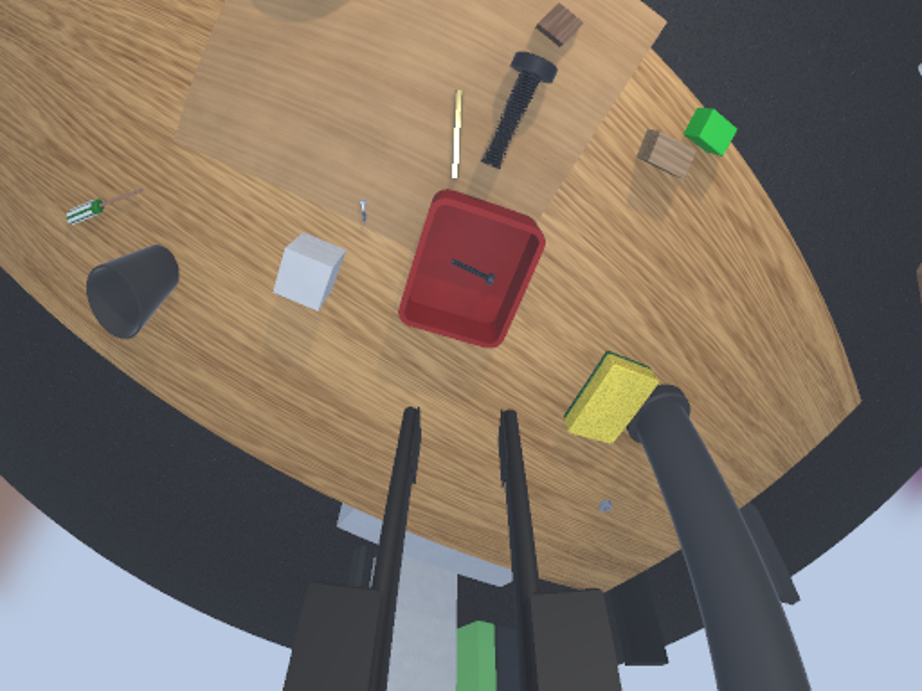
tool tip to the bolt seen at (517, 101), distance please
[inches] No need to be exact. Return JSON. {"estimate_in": 11}
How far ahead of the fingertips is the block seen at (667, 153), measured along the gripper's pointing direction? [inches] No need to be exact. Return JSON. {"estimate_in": 10}
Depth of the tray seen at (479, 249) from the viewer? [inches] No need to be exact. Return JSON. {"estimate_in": 15}
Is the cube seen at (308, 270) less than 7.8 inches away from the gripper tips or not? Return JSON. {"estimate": false}
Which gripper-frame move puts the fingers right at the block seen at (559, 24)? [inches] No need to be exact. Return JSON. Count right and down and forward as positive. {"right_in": 3, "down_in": -7, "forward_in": 10}
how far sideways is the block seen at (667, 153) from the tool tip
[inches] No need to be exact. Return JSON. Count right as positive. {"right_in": 7}
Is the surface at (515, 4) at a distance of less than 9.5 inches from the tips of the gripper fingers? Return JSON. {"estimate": false}
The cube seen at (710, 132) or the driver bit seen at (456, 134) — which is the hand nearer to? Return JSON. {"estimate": "driver bit"}
